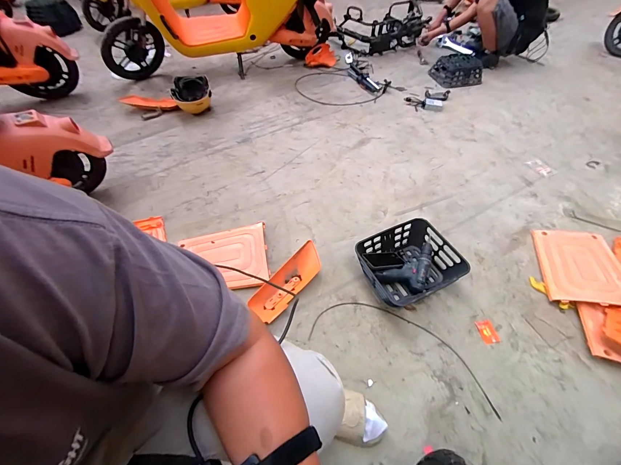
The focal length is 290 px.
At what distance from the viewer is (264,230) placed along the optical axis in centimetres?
111.5

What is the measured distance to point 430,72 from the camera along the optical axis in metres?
1.96

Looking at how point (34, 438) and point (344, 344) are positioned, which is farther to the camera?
point (344, 344)

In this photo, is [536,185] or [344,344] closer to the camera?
[344,344]

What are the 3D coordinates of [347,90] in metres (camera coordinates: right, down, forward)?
(0.228, -0.881, 1.781)

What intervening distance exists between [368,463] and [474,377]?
388mm

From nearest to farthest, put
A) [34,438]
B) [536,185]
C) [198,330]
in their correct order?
[34,438], [198,330], [536,185]

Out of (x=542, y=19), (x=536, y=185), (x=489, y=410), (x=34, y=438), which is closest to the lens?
(x=34, y=438)

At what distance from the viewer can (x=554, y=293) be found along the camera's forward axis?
958 millimetres

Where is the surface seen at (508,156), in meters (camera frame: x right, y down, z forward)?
(0.978, -0.375, 1.420)

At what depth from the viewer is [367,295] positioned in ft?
3.21

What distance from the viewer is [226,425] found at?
0.28 meters

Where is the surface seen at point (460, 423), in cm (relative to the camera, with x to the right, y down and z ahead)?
(40.3, 51.3, 77.3)

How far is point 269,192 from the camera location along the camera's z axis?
1.24 metres

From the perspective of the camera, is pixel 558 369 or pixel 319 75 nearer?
pixel 558 369

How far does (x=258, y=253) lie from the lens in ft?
3.32

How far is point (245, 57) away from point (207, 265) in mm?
2250

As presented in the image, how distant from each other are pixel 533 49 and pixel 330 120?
170.1 centimetres

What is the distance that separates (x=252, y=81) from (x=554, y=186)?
1737 millimetres

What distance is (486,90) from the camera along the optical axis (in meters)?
1.80

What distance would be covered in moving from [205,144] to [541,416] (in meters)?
1.60

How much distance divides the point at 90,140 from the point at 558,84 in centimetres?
265.4

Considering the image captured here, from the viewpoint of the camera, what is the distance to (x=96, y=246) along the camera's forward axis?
0.18 meters
